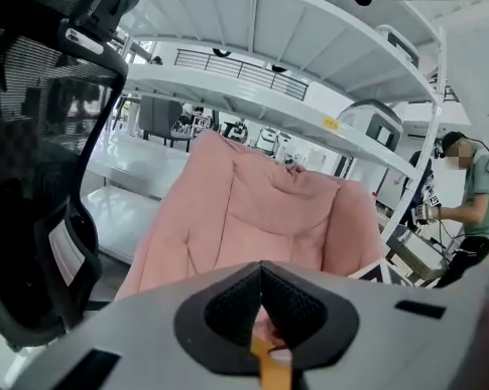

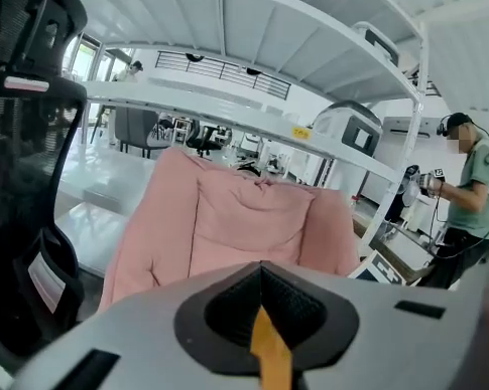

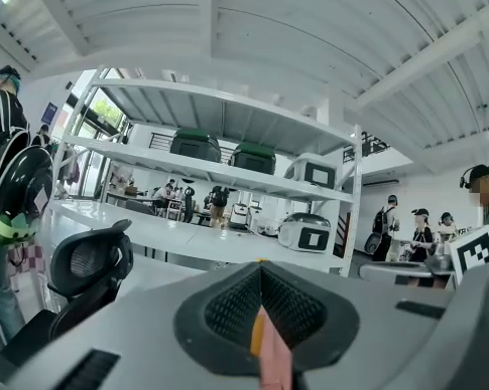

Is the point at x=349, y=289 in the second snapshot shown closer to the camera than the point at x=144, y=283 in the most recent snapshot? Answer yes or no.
Yes
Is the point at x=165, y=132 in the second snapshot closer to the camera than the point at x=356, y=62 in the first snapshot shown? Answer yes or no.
No
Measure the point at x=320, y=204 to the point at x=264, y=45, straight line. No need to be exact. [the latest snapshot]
1691 millimeters
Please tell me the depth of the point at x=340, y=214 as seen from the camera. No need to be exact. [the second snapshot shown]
448 millimeters
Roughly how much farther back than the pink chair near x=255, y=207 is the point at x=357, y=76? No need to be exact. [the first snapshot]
142 millimeters
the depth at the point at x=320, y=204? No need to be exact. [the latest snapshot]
1230 millimeters
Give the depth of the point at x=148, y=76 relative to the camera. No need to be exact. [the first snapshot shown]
359 millimeters
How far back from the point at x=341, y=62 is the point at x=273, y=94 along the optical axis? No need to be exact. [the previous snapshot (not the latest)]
4177 millimeters
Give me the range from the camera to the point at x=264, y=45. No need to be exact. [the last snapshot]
1134 millimeters
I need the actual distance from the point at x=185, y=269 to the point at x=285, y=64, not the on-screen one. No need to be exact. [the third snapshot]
2285 millimeters
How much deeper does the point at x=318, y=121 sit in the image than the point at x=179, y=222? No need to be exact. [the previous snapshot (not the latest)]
299 millimeters
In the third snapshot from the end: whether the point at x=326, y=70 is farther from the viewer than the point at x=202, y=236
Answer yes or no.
Yes
